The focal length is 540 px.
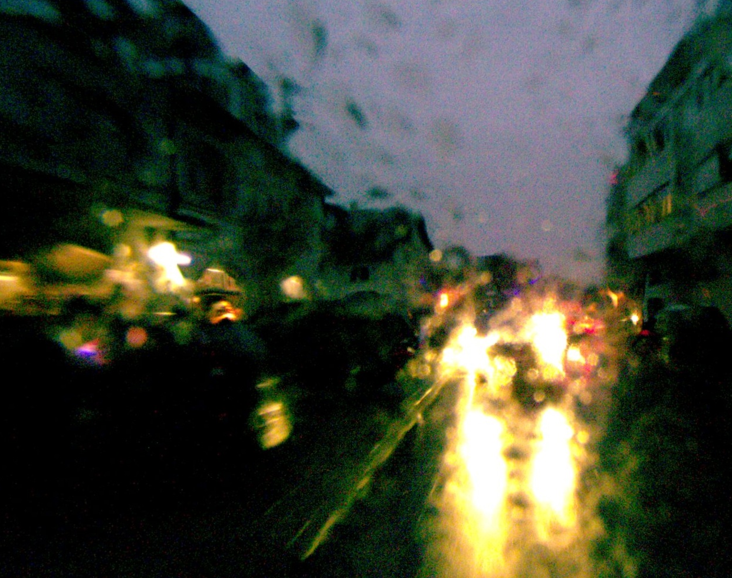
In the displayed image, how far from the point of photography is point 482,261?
65.6 m

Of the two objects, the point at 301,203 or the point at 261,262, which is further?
the point at 301,203

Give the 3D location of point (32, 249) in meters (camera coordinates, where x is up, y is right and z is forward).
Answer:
(0.62, -5.45, 11.04)

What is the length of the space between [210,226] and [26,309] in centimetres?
516

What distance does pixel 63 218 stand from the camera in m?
11.8

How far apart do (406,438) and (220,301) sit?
42.6 ft

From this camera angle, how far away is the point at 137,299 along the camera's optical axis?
13908 mm

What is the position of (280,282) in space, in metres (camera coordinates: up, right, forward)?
(0.19, -2.91, 21.49)

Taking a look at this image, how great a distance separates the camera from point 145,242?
14.0 meters

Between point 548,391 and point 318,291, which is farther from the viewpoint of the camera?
point 318,291

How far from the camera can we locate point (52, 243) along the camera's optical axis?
11423mm

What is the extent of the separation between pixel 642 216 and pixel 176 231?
19.9m

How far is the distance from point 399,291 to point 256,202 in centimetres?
2192

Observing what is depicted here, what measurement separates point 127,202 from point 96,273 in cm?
186

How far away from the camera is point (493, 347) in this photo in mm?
11060

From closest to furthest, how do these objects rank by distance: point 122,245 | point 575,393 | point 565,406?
point 565,406 < point 575,393 < point 122,245

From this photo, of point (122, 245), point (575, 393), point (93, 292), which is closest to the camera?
point (575, 393)

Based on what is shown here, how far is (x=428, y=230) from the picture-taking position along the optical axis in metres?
45.3

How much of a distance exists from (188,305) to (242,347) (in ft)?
33.7

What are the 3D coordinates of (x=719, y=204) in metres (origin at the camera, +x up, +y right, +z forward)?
(2.68, 10.81, 14.64)

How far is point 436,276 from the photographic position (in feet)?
170

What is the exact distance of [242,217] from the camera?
1874 centimetres
